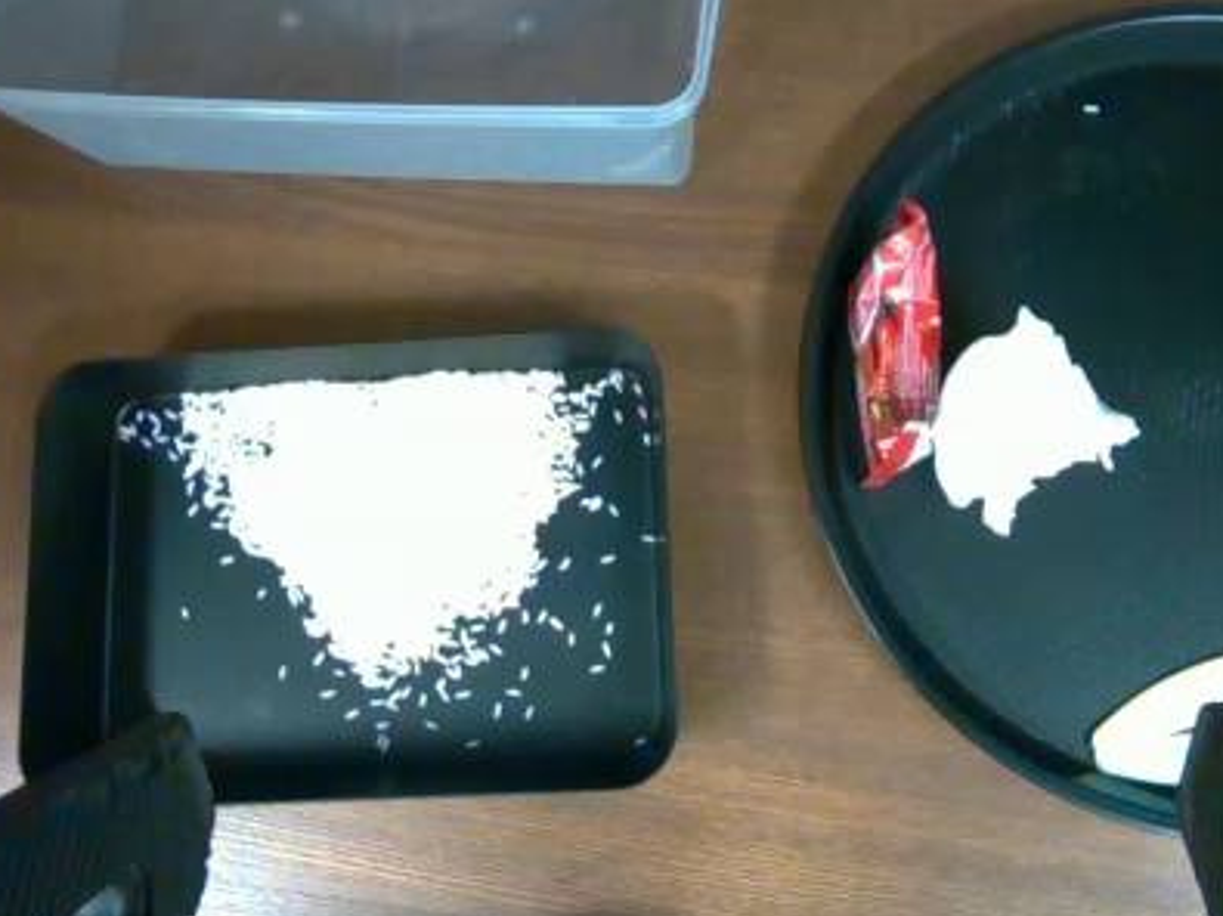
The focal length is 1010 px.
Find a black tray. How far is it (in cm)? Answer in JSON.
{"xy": [153, 632], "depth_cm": 44.3}
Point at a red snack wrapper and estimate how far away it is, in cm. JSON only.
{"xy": [896, 292], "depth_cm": 42.1}
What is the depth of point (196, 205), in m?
0.48
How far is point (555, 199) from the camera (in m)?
0.47
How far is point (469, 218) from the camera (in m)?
0.47
